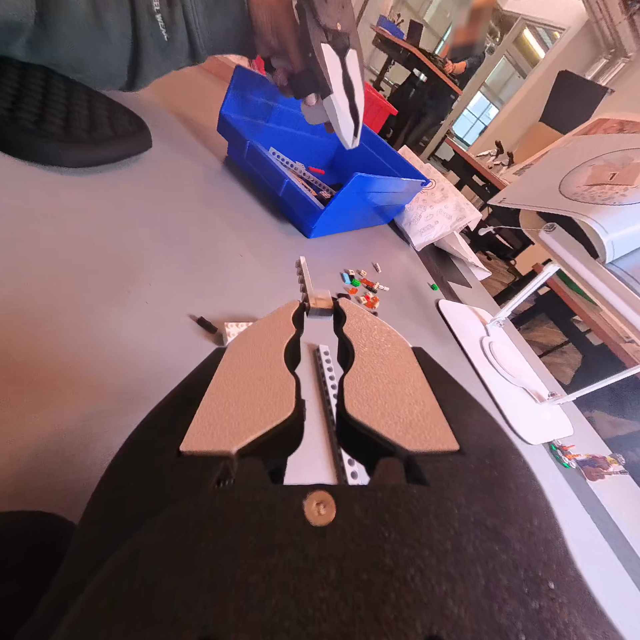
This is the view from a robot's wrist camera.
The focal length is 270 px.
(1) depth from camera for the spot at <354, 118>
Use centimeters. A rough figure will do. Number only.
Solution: 31
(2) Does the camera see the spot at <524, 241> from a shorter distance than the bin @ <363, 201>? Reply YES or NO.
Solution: NO
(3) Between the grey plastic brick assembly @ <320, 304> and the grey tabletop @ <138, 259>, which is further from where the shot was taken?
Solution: grey tabletop
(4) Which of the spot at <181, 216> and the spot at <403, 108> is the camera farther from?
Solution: spot at <403, 108>
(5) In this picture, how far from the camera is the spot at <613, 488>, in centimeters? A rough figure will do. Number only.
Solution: 35
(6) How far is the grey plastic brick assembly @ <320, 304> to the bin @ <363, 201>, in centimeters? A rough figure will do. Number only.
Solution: 28
